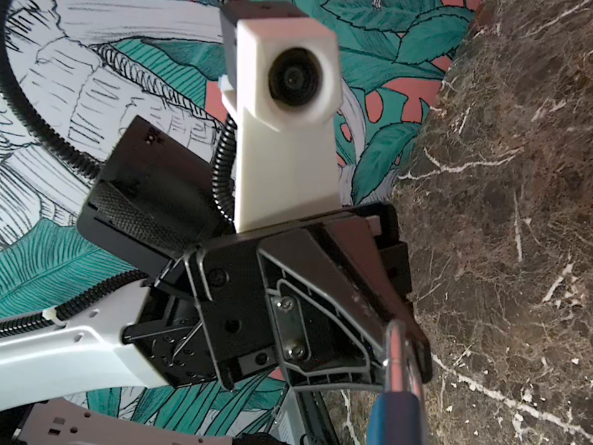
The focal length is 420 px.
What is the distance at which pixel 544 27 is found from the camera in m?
0.496

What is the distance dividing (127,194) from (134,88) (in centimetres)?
49.6

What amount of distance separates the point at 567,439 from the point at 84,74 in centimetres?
71.0

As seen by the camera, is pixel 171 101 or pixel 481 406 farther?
pixel 171 101

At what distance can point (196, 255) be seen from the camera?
0.193m

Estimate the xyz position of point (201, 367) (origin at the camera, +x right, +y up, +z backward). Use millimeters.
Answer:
(-62, -94, -299)

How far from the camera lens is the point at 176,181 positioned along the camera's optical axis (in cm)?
24.9

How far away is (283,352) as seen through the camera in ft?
0.604

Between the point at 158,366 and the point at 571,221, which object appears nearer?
the point at 158,366

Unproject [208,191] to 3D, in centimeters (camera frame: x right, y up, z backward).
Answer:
(-4.5, 1.4, -25.5)

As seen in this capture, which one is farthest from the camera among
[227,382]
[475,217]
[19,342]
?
[475,217]

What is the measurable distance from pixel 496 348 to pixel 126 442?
0.373 m

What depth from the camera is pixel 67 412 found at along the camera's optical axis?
43.9cm

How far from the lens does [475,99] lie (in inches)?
22.94

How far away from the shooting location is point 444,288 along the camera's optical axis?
474 mm

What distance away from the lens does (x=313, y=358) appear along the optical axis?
6.98 inches

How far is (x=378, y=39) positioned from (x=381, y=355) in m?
0.694

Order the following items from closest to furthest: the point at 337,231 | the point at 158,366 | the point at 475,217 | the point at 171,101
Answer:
the point at 337,231 → the point at 158,366 → the point at 475,217 → the point at 171,101

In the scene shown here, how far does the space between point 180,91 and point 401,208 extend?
0.363 meters

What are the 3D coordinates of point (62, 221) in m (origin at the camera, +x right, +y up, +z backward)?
(-0.326, -0.008, -0.711)

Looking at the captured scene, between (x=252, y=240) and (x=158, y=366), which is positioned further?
(x=158, y=366)

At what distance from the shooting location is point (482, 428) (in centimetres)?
33.6

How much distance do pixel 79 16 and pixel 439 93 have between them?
1.672 ft
